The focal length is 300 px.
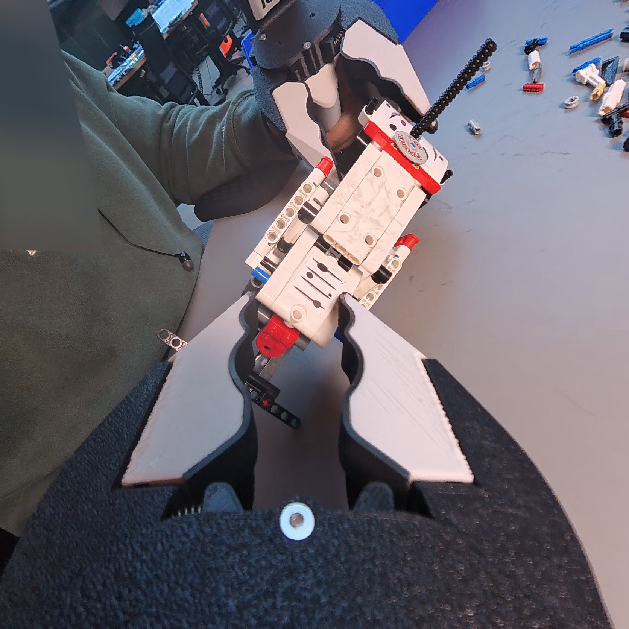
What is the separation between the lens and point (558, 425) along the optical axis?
135mm

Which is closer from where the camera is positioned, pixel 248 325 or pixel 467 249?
pixel 248 325

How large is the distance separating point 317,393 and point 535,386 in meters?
0.118

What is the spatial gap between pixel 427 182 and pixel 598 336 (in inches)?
4.29

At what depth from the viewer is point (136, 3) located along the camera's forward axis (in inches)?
165.57

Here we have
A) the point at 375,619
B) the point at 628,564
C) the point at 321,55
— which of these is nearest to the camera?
the point at 375,619

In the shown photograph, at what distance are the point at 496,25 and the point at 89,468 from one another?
489 millimetres

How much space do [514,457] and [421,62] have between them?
1.489ft

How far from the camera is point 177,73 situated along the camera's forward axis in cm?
314.2

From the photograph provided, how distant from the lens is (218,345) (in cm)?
9.8

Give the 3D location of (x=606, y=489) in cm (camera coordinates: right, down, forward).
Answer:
(11.0, 6.8, 11.8)

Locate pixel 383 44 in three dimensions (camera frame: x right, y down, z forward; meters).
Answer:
(0.046, -0.184, 0.220)

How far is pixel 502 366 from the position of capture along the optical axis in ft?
0.519

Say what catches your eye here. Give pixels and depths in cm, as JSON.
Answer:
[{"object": "model", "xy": [346, 231], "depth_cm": 14.9}]

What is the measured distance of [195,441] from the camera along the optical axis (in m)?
0.066

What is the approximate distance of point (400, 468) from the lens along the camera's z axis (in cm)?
6.3

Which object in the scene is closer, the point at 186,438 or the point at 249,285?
the point at 186,438

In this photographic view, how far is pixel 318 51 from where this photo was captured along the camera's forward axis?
0.786 feet
